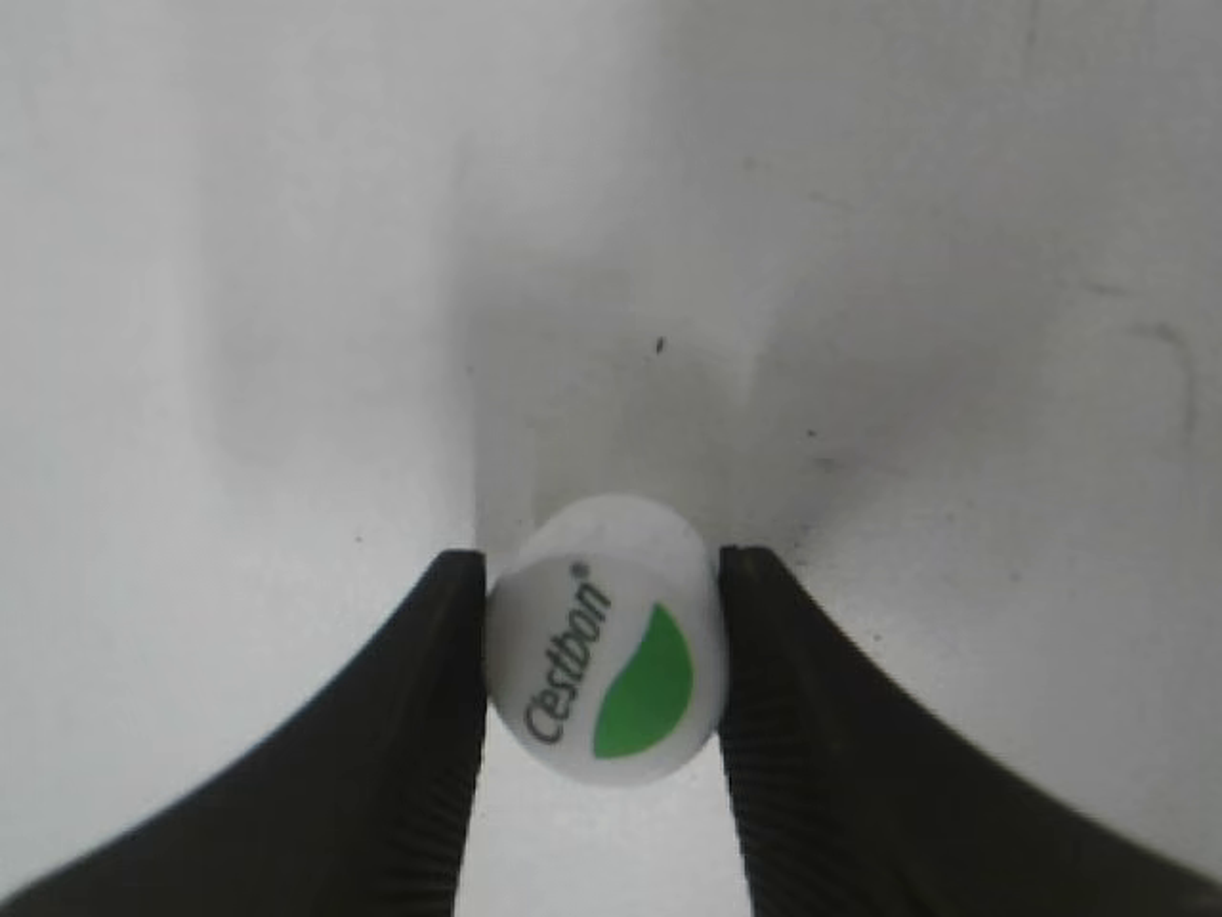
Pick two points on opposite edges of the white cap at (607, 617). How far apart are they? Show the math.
True span ≈ 3.5 cm
Edge pixels: (607, 495), (607, 786)
Span in the image = 786 - 495 = 291 px
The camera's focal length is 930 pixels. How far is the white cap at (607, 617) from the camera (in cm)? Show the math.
Distance = focal length * true span / span in the image = 930 * 3.5 / 291 = 11.2 cm
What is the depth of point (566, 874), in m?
0.150
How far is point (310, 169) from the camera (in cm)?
11.6
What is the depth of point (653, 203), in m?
0.113
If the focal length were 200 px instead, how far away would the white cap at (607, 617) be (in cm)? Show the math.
Distance = focal length * true span / span in the image = 200 * 3.5 / 291 = 2.4 cm
